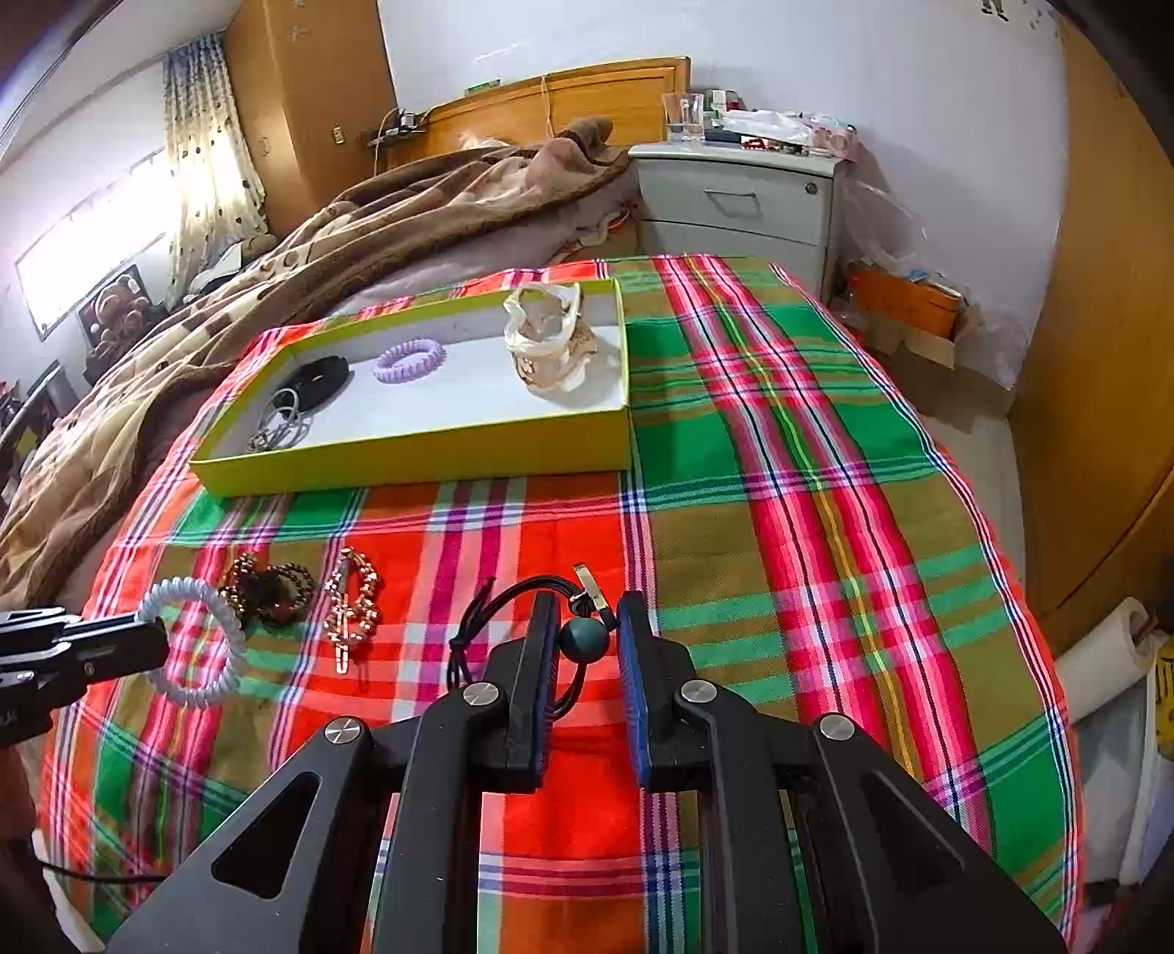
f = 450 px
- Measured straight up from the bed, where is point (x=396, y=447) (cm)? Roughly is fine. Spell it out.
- Three centimetres.
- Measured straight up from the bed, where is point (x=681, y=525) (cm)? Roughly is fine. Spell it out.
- Zero centimetres.
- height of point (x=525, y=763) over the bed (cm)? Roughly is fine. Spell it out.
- Seven centimetres.
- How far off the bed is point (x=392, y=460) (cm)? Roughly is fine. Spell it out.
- Two centimetres.
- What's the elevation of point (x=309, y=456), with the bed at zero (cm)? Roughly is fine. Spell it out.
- Three centimetres.
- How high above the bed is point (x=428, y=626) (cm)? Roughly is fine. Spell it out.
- Zero centimetres.
